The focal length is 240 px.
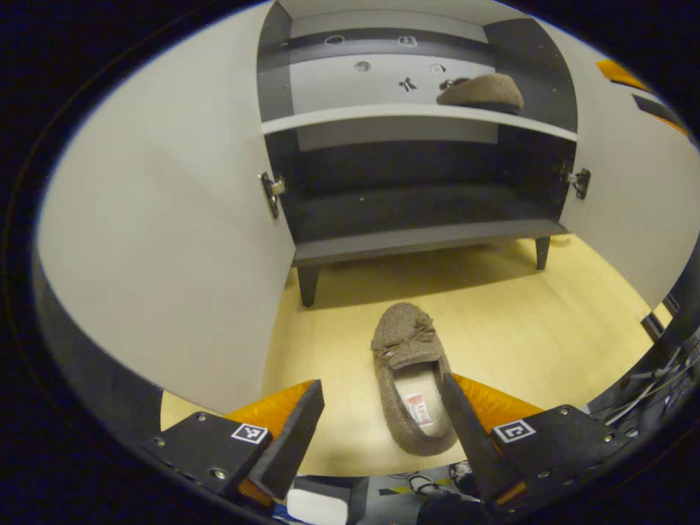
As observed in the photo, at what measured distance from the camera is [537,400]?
5.83 inches

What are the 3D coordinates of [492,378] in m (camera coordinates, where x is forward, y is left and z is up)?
(0.192, -0.154, -0.148)

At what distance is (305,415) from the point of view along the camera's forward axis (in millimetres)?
102

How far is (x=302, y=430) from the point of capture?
0.297 ft

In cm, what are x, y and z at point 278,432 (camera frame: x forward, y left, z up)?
(7.5, 3.6, -8.7)

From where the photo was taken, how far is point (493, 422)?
66 millimetres

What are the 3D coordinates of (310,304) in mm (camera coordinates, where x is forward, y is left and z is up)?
(344, 60, -71)

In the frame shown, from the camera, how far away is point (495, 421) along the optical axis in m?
0.07

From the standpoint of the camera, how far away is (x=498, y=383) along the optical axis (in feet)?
0.60

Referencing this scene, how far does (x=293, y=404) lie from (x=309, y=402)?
13 millimetres

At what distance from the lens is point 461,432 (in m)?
0.08

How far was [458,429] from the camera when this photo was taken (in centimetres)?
8.3

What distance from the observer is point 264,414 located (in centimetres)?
8.9

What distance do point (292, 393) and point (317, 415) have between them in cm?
2.6
